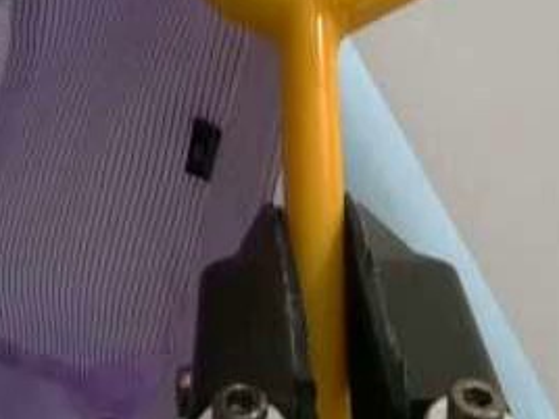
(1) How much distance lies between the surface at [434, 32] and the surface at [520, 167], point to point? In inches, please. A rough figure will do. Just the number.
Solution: 5
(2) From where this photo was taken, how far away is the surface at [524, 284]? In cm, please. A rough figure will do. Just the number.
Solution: 60
